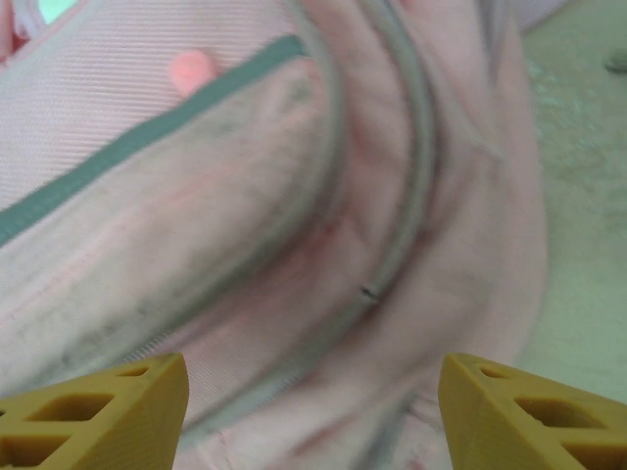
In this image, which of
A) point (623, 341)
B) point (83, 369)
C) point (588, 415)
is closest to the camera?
point (588, 415)

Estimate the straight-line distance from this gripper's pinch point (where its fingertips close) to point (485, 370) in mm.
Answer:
39

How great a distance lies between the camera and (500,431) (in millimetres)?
66

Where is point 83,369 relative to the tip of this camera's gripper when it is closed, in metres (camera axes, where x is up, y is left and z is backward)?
(-0.010, 0.074, -0.030)

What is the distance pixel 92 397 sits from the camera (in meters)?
0.072

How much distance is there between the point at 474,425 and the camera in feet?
0.247

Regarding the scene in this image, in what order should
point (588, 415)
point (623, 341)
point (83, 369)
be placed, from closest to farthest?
1. point (588, 415)
2. point (83, 369)
3. point (623, 341)

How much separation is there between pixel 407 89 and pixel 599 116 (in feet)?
0.329

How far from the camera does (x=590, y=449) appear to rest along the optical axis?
0.059 metres

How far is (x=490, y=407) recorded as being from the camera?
0.069 meters

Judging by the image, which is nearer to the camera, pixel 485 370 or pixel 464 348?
pixel 485 370

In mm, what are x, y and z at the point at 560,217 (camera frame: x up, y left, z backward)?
(7, -114, -175)

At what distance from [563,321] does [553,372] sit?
0.023 metres

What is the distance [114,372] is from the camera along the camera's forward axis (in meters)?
0.079

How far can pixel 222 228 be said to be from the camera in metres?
0.124

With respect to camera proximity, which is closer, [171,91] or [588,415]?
[588,415]

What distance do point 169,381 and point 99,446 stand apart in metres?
0.027

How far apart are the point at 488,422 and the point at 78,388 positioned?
0.077 metres

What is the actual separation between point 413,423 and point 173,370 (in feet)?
0.400

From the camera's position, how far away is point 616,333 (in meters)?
0.161

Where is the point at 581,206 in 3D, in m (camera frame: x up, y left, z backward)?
(0.012, -0.122, -0.172)

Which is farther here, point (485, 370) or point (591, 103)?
point (591, 103)

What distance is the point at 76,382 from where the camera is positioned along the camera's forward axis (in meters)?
0.075

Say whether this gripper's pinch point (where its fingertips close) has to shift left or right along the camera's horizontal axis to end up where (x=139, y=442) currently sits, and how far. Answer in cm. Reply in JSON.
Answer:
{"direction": "left", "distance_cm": 3.3}

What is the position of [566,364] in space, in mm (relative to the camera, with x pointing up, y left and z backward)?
(-57, -111, -166)

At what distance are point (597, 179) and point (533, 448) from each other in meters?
0.160

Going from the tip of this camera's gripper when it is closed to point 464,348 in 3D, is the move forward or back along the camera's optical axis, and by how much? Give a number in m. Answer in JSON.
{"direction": "forward", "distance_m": 0.071}
